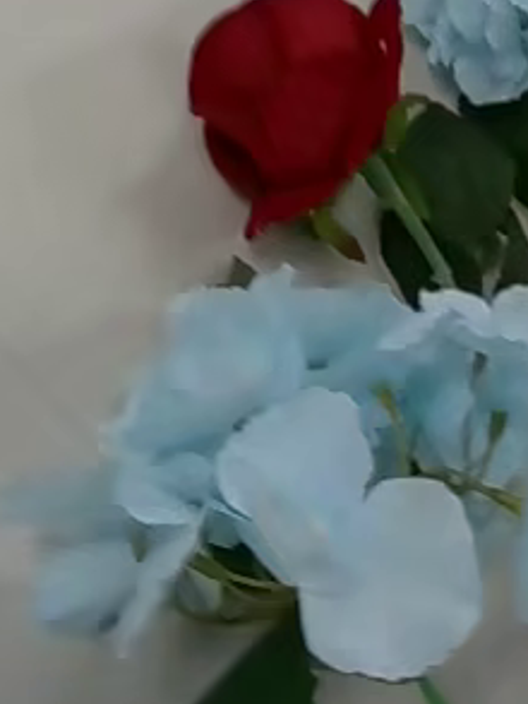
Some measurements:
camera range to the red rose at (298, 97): 0.279 metres
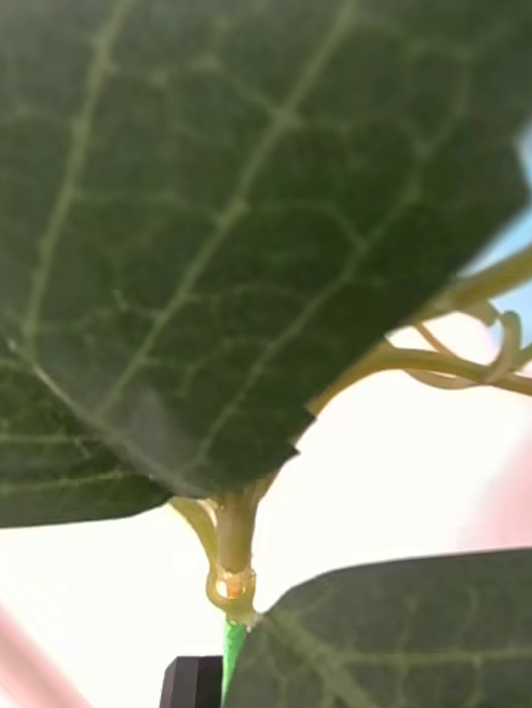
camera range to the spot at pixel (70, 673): 0.200 metres
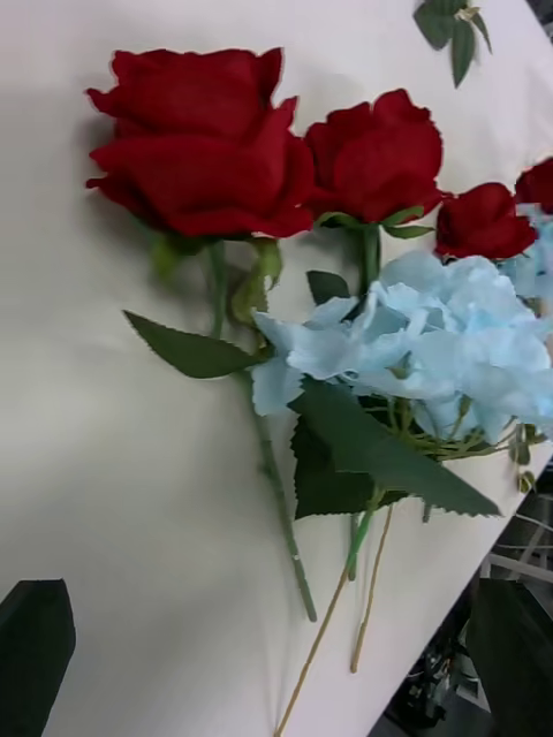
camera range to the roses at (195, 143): 0.134 metres
